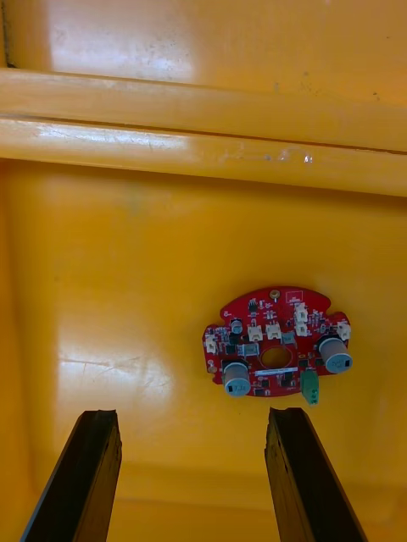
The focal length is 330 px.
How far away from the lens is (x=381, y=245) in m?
0.20

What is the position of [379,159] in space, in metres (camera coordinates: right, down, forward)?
(0.068, -0.038, 0.122)

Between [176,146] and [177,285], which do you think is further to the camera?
[177,285]

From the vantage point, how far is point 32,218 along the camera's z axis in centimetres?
19.8

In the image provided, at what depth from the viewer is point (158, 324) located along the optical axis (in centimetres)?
22.0

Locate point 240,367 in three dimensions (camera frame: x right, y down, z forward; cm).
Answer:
(2.9, 6.7, 21.3)

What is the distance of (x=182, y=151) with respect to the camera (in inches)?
4.87

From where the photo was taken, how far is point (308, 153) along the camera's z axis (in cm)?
12.2

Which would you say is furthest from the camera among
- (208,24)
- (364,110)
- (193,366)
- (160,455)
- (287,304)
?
(160,455)

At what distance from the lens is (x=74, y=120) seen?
12.1 cm

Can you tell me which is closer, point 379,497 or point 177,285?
point 177,285

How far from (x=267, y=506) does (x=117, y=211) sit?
267mm

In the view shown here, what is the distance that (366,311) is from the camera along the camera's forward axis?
21.3cm

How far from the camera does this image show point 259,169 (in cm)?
12.5

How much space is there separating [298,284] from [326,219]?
0.141 ft

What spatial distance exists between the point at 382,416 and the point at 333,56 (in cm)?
23.9

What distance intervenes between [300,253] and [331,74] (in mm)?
97

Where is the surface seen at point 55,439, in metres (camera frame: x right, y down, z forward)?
(-0.109, 0.137, 0.257)

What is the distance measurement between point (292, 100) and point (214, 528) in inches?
12.23

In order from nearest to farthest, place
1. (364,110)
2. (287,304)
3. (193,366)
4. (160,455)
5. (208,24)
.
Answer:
(364,110)
(208,24)
(287,304)
(193,366)
(160,455)

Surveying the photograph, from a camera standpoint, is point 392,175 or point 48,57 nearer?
point 392,175

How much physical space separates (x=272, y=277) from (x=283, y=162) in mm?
97

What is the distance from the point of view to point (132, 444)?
0.26 metres
